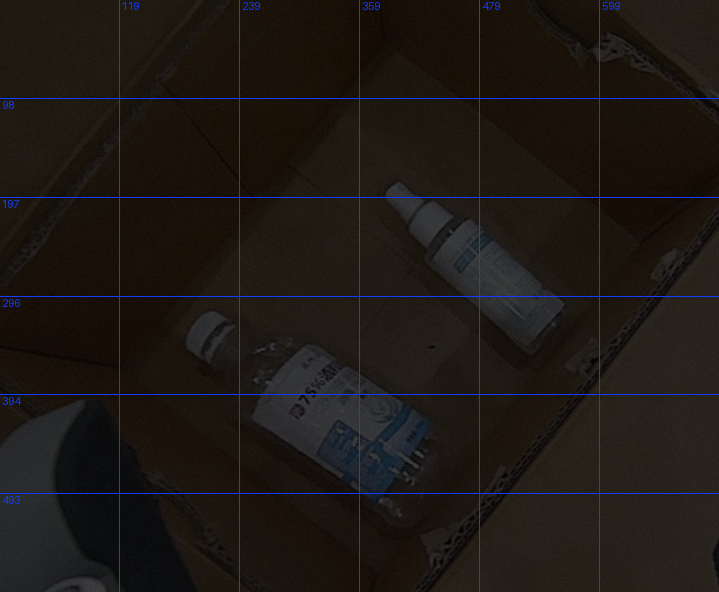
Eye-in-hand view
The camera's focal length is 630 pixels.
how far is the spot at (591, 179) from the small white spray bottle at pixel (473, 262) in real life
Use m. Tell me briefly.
Roughly 0.096m in a straight line.
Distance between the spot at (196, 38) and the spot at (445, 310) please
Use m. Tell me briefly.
Close to 0.214m.
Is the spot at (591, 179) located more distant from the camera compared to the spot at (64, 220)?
yes
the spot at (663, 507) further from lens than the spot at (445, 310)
no
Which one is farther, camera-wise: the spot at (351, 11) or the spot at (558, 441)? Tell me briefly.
Looks like the spot at (351, 11).
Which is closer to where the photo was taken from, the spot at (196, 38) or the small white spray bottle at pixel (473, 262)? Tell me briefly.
the spot at (196, 38)
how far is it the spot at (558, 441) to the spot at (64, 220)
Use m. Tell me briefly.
Just about 0.241m.
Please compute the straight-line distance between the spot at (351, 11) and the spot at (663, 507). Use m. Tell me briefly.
roughly 0.328m
